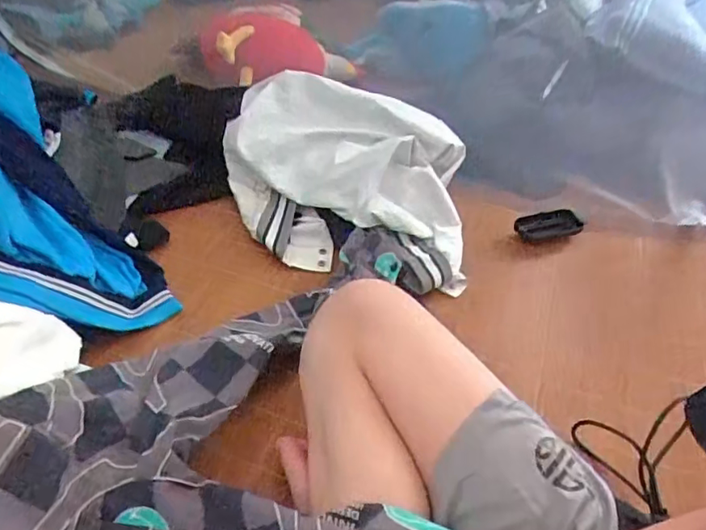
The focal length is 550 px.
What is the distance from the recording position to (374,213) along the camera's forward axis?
2.722ft

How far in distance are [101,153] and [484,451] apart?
73.2cm

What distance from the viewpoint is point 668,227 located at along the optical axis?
0.88 m

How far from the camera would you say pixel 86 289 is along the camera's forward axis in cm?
62.8

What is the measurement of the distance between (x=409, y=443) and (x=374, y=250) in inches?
13.61

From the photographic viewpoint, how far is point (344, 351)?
49.5cm

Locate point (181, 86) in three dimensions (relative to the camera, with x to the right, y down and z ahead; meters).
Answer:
(-0.324, -0.337, 1.030)

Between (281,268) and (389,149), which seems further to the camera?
(389,149)

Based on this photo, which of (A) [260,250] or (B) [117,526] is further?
(A) [260,250]

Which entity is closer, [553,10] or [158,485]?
[158,485]

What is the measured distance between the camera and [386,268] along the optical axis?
0.76 meters

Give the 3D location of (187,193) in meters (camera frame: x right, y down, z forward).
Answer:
(-0.279, -0.120, 0.916)

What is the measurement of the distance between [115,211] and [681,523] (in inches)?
28.39

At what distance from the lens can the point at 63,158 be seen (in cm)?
75.9

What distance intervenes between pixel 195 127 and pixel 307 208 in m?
0.31

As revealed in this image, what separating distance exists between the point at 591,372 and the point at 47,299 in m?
0.66

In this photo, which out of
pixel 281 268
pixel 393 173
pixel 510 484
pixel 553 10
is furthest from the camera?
pixel 553 10

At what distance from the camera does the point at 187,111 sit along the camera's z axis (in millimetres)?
1010

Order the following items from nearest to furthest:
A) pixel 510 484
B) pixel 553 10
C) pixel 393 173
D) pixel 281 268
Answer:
pixel 510 484
pixel 281 268
pixel 393 173
pixel 553 10

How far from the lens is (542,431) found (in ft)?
1.54

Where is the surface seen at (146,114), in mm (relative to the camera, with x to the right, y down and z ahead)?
(-398, -291, 1053)

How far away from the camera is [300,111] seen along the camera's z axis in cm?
93.6

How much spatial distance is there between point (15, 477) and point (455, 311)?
1.761ft
